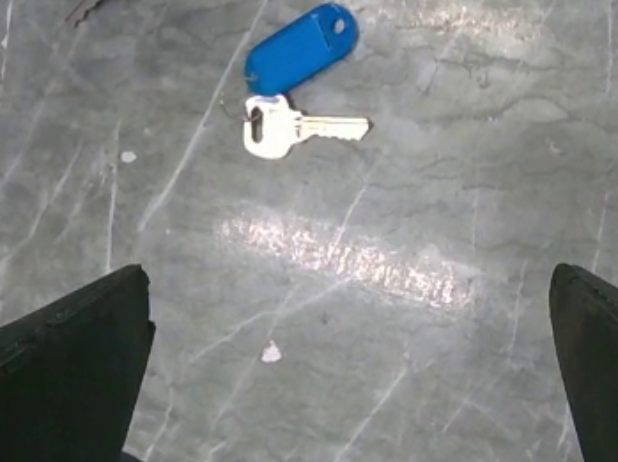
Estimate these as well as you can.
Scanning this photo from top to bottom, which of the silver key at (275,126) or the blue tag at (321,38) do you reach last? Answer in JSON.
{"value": "the silver key"}

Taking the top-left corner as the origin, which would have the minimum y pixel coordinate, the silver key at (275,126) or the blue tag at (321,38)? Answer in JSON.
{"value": "the blue tag"}

